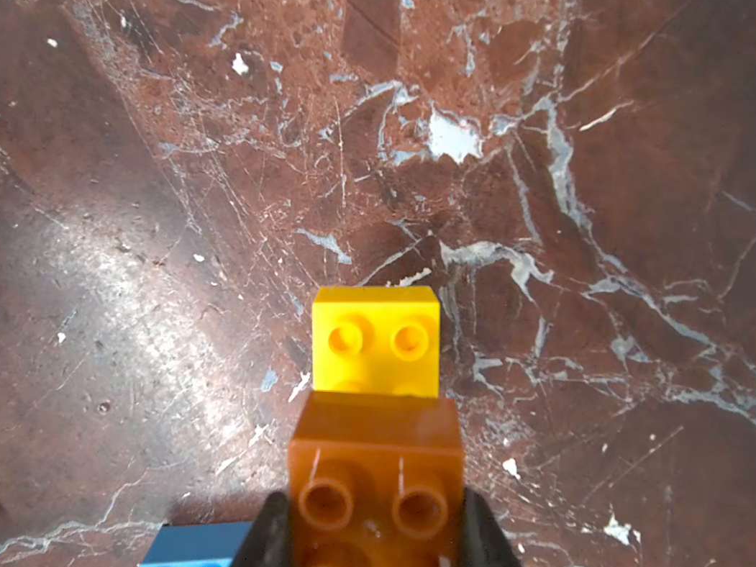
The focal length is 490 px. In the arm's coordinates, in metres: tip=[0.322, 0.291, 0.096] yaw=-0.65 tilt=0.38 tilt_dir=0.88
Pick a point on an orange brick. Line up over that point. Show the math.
Orange brick: at (374, 455)
Spot straight below the gripper: (374, 512)
Error right in the image ~ -0.001 m
Error up in the image ~ 0.014 m
Image right, in the arm's axes = (cos(yaw), sin(yaw)) = (cos(-0.65), sin(-0.65)) = (0.796, -0.605)
Image up, in the arm's axes = (-sin(yaw), cos(yaw)) = (0.605, 0.796)
Move = error right * image right + error up * image up = -0.001 * (0.796, -0.605) + 0.014 * (0.605, 0.796) = (0.008, 0.012) m
New position = tip + move = (0.322, 0.291) + (0.008, 0.012) = (0.330, 0.303) m
Distance to move = sqrt(0.008**2 + 0.012**2) = 0.014 m
Lined up before moving (within 0.02 m)? 0.014 < 0.02, so yes
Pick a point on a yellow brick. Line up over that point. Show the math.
Yellow brick: at (374, 324)
Spot straight below the gripper: (374, 512)
Error right in the image ~ 0.000 m
Error up in the image ~ 0.028 m
Image right, in the arm's axes = (cos(yaw), sin(yaw)) = (cos(-0.65), sin(-0.65)) = (0.796, -0.605)
Image up, in the arm's axes = (-sin(yaw), cos(yaw)) = (0.605, 0.796)
Move = error right * image right + error up * image up = 0.000 * (0.796, -0.605) + 0.028 * (0.605, 0.796) = (0.017, 0.022) m
New position = tip + move = (0.322, 0.291) + (0.017, 0.022) = (0.339, 0.313) m
Distance to move = sqrt(0.017**2 + 0.022**2) = 0.028 m
Lined up before moving (within 0.02 m)? 0.028 >= 0.02, so no
